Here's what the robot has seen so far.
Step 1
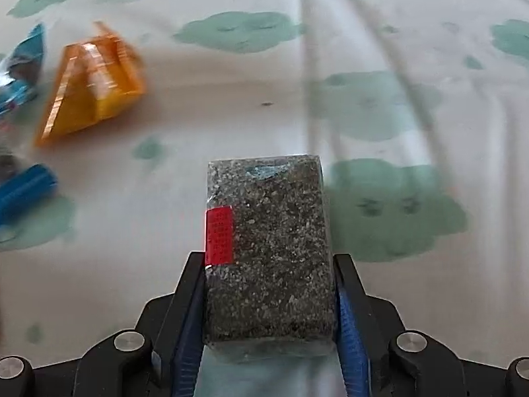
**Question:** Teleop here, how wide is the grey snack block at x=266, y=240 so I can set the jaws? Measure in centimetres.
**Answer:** 3.4

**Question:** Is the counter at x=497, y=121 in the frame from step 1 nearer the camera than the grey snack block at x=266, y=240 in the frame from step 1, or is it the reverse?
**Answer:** grey snack block

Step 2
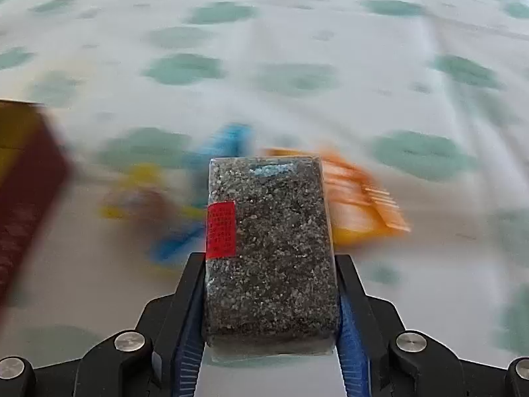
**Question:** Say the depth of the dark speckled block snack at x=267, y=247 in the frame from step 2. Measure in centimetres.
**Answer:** 10.8

